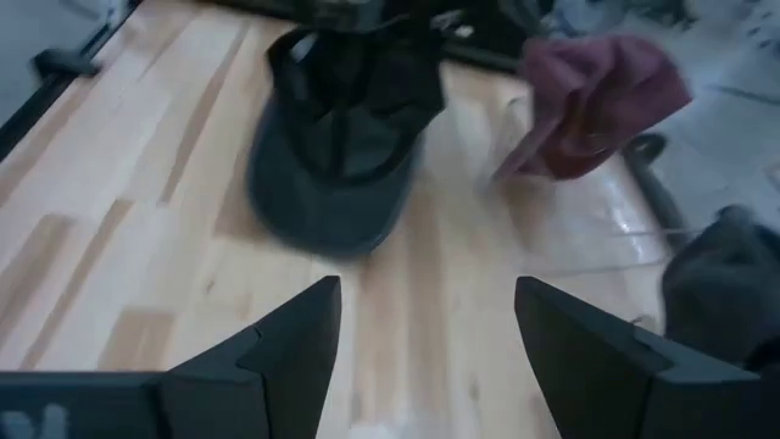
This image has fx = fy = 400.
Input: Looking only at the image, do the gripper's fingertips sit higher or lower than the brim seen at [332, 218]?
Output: The gripper's fingertips are lower in the image.
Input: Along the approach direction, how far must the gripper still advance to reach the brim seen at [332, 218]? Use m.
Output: Estimated 0.257 m.
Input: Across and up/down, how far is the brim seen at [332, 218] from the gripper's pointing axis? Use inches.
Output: You'd move 2.6 in to the left and 2.9 in down.
